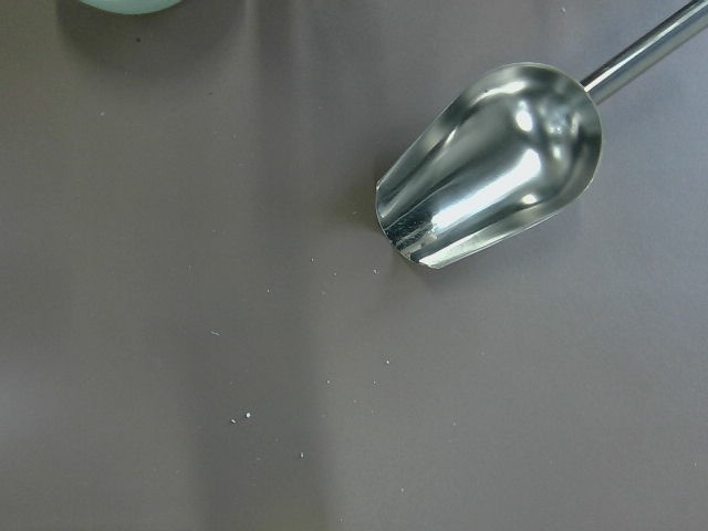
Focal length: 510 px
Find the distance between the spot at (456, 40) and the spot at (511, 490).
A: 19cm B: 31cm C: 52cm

B: 31cm

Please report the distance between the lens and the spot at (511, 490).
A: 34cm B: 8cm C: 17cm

A: 34cm

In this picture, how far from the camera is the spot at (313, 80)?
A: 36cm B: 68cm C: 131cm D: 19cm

A: 36cm

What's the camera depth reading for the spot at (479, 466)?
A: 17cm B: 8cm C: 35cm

C: 35cm

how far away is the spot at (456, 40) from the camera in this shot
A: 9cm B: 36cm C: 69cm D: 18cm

B: 36cm

